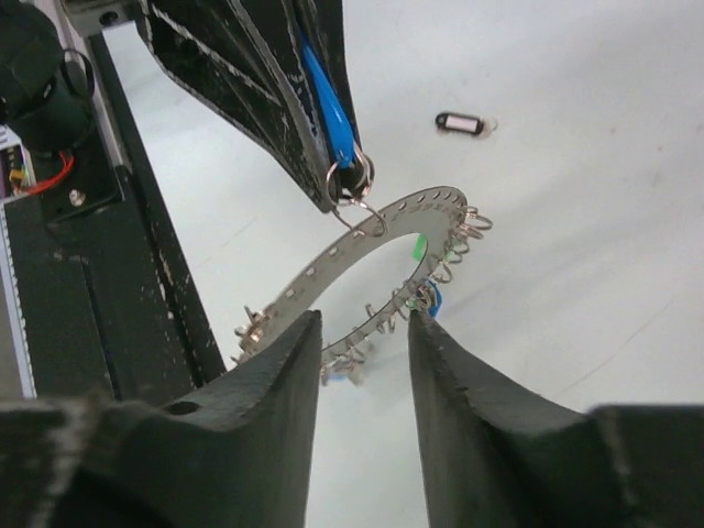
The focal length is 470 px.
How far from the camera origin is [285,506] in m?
0.087

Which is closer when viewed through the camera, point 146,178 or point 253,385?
point 253,385

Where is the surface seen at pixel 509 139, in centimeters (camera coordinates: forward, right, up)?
(46.6, 15.7, 12.4)

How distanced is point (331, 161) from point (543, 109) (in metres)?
0.410

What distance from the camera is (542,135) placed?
1.528 feet

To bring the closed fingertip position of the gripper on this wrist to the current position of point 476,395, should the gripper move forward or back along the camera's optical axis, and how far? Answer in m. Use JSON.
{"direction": "back", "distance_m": 0.069}

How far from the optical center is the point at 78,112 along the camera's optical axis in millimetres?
460

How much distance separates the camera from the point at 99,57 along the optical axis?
0.544 metres

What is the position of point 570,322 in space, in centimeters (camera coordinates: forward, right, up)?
(38.7, 18.2, -4.9)

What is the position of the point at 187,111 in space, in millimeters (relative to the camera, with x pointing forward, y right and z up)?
(503, -173, 160)

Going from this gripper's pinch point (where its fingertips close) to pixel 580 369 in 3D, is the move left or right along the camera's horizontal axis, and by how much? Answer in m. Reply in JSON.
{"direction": "right", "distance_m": 0.179}

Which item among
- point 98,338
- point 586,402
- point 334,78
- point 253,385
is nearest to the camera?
point 253,385

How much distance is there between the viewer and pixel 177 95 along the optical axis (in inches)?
20.19

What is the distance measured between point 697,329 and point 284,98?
40.2 cm

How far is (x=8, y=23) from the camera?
366 millimetres

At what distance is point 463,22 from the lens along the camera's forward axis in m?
0.535

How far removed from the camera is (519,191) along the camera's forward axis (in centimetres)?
44.0

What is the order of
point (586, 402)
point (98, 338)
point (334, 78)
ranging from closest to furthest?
point (334, 78) < point (586, 402) < point (98, 338)

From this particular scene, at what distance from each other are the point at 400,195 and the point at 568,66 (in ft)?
0.803

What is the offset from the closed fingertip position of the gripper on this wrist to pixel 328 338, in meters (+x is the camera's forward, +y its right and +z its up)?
(0.245, -0.024, -0.044)

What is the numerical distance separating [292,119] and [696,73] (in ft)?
1.779

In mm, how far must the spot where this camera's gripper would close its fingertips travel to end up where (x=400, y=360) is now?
244

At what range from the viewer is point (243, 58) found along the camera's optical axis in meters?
0.145

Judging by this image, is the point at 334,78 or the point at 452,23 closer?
the point at 334,78

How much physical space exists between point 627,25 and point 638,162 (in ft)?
0.622

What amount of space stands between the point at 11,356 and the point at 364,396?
0.296 metres

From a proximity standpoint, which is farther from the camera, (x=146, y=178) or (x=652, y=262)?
(x=146, y=178)
